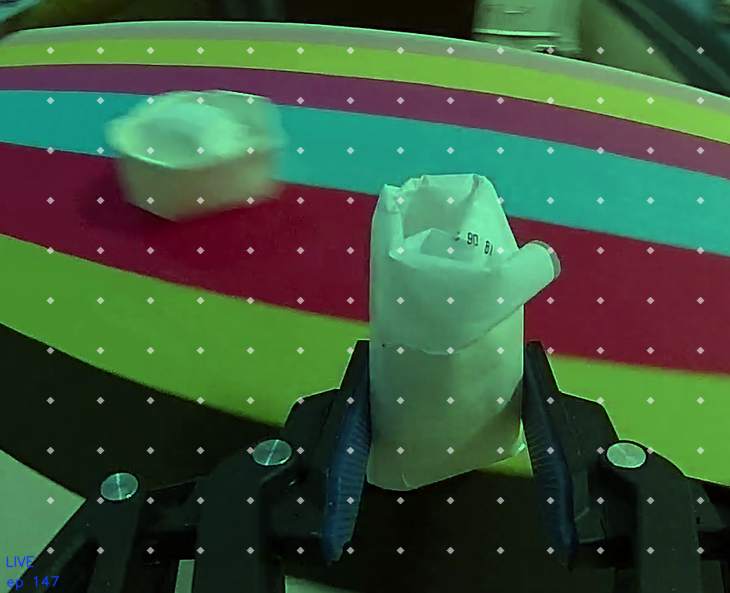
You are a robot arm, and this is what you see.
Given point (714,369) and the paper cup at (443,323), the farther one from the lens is point (714,369).
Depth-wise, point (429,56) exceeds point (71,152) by 0.056 m.
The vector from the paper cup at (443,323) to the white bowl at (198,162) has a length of 0.135 m.
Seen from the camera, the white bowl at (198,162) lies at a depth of 0.182 m.
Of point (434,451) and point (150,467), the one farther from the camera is point (150,467).
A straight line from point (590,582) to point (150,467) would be 0.127 m long.
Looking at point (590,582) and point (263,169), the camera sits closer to point (590,582).
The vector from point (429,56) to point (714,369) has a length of 0.255 m.
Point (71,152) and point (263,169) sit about 0.139 m from each other.
